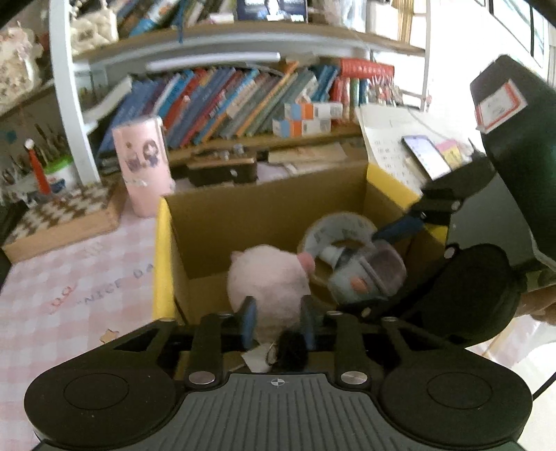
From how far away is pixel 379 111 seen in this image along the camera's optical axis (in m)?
0.54

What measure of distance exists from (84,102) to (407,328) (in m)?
0.76

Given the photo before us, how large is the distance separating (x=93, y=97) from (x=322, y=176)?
692 millimetres

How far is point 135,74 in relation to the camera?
0.42 meters

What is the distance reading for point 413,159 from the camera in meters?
0.47

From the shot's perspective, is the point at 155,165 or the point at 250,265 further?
the point at 155,165

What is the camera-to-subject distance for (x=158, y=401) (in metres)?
0.05

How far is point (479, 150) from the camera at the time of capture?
468 mm

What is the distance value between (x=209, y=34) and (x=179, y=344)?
586 millimetres

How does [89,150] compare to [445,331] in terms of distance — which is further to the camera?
[89,150]

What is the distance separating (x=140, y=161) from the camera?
35.1cm

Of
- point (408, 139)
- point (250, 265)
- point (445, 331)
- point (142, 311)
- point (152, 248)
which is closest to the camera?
point (445, 331)

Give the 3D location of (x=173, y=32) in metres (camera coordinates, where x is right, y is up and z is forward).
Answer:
(-0.204, 0.398, 0.349)

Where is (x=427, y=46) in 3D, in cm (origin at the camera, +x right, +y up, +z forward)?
(44.0, 57.4, 51.5)

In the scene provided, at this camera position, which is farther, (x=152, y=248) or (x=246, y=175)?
(x=246, y=175)

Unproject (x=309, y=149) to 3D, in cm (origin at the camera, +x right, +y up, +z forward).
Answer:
(7.3, 22.0, 60.5)

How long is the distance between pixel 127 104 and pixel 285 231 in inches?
18.95

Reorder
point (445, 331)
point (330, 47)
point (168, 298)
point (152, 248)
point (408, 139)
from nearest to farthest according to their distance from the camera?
point (445, 331) → point (168, 298) → point (152, 248) → point (408, 139) → point (330, 47)

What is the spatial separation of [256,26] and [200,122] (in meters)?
0.26

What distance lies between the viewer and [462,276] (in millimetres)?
99

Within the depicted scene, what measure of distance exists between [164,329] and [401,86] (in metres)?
0.92

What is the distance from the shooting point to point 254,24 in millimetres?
399

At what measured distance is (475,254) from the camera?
0.330 feet
